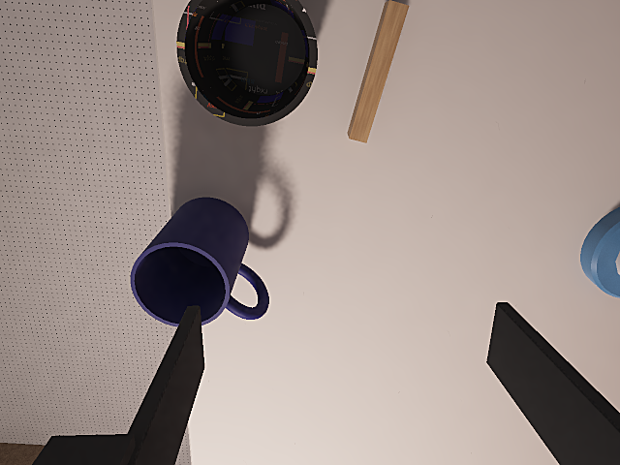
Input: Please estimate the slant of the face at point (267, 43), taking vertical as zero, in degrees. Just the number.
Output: 90
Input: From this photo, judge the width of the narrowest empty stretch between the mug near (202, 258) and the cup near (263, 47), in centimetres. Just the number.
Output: 8.8
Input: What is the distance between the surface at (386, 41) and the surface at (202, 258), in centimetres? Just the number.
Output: 24.1
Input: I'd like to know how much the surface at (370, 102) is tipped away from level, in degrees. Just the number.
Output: 0
